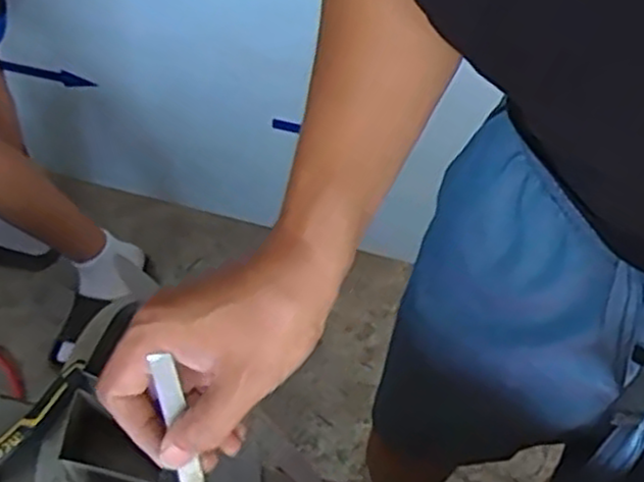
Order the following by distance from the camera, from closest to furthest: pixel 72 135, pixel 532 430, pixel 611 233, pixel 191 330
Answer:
pixel 191 330 → pixel 611 233 → pixel 532 430 → pixel 72 135

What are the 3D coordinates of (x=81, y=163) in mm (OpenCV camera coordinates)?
(-498, -160, 1551)

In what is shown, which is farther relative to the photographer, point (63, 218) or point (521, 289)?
point (63, 218)

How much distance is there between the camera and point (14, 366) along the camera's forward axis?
1379 millimetres

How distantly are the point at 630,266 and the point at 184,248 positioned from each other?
3.994 ft

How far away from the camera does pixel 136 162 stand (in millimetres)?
1626

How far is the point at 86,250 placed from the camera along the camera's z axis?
162.6cm

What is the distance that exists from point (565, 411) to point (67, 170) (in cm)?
122.6

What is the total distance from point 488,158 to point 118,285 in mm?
999

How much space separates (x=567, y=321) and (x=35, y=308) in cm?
119.4

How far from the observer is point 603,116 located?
1.064 feet

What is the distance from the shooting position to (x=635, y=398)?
45.5cm

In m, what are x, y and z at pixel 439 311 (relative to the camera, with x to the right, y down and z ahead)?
(0.101, 0.061, 0.649)

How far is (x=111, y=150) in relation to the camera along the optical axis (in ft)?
5.199

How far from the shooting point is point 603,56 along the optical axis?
0.294 m

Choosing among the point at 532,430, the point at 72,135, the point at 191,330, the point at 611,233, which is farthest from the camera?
the point at 72,135

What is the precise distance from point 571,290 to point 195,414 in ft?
0.867

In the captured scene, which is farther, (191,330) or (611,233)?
(611,233)

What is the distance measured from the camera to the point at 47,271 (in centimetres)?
150.4

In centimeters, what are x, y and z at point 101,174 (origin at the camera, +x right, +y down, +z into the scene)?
(-46.6, -14.0, 158.8)

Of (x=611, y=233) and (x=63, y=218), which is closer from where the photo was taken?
(x=611, y=233)

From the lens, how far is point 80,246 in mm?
1614

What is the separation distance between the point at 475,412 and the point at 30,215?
113.9 centimetres
